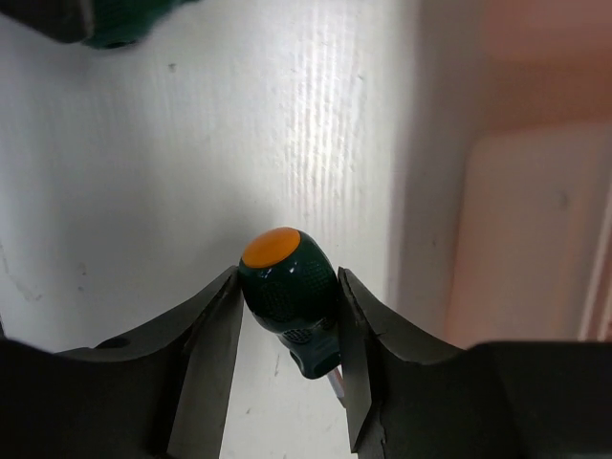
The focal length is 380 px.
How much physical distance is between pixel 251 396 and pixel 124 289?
0.10 meters

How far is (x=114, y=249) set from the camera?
0.644 feet

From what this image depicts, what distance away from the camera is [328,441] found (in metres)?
0.26

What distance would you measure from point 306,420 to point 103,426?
0.748ft

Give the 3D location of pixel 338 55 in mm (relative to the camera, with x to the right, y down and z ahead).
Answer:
(17, -93, 194)

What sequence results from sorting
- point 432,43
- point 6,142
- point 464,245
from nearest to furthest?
point 6,142 → point 432,43 → point 464,245

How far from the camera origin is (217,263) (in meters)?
0.21

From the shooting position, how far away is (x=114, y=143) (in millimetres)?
183

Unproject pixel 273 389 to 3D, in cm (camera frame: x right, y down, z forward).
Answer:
(-2.1, 9.9, 24.0)

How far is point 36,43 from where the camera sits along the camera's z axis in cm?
16.6

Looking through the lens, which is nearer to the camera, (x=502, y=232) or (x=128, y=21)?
(x=128, y=21)

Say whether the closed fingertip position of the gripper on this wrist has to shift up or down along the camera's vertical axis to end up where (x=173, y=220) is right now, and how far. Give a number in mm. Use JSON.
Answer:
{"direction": "up", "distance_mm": 24}

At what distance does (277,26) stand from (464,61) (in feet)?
0.35

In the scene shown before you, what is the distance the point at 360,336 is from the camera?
82mm

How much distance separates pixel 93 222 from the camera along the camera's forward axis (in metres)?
0.19

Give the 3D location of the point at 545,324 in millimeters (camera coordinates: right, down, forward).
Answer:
(100, 37, 154)

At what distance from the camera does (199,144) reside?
0.19 metres

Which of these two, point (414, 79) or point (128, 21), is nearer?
point (128, 21)

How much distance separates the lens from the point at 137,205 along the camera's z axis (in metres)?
0.19

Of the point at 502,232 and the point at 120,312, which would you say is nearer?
the point at 502,232

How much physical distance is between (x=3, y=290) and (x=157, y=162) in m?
0.10

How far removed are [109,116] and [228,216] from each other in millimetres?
75

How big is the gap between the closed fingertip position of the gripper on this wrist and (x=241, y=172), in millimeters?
76

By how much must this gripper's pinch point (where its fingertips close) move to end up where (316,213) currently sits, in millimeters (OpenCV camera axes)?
(12, -29, 65)

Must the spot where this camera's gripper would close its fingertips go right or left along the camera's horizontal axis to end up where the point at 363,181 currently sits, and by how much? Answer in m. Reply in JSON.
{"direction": "right", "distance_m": 0.039}

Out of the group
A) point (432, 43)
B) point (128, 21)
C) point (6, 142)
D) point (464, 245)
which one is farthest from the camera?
point (464, 245)

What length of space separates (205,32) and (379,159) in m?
0.11
